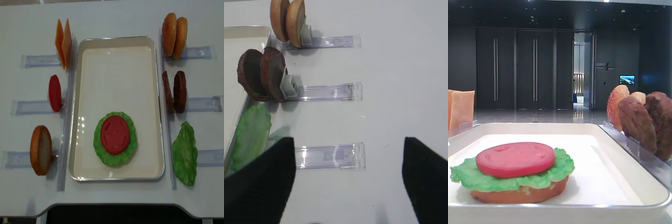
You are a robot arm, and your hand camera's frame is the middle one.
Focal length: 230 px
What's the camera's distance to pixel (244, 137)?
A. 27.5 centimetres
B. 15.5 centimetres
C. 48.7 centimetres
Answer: A. 27.5 centimetres
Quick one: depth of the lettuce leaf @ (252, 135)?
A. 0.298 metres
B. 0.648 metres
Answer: A. 0.298 metres
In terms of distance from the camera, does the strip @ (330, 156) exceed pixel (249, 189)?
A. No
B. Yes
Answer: B. Yes
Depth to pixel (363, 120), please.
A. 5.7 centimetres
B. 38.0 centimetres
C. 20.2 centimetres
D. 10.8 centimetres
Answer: B. 38.0 centimetres
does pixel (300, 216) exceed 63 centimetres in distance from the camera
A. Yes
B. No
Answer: B. No
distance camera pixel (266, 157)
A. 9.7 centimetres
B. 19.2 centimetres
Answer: A. 9.7 centimetres
